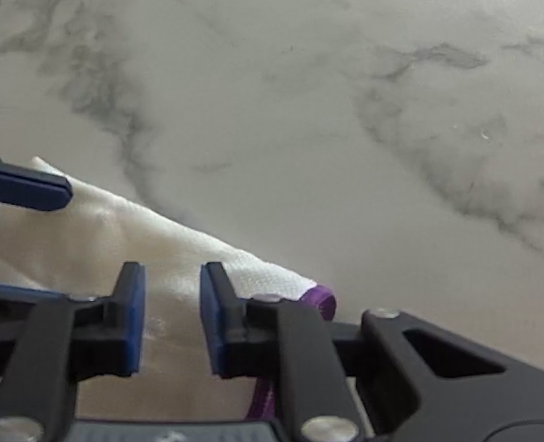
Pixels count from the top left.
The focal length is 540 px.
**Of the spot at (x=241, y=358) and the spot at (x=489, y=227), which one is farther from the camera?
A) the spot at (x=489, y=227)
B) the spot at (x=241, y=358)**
A

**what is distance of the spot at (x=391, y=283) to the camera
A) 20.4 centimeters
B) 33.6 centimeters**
A

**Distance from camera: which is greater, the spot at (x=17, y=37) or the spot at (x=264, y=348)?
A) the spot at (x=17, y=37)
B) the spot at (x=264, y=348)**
A

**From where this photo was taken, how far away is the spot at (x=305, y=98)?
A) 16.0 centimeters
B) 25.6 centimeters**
B

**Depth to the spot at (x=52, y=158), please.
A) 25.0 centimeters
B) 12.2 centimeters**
A

